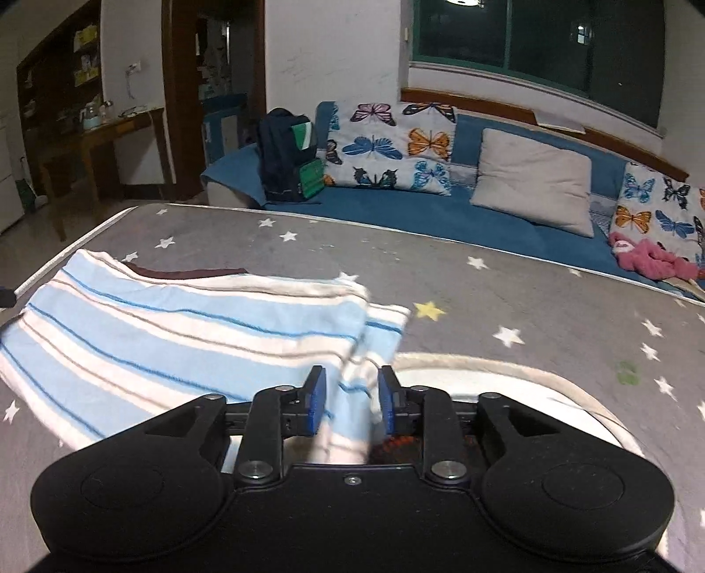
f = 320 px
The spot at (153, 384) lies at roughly 0.2m from the camera.
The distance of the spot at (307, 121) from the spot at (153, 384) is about 1.3m.
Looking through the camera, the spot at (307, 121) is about 1.2m away.
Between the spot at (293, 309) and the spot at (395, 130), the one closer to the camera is the spot at (293, 309).
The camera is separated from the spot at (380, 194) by 1.4m.
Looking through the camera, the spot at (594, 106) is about 1.6m away.
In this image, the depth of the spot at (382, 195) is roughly 1.4m.
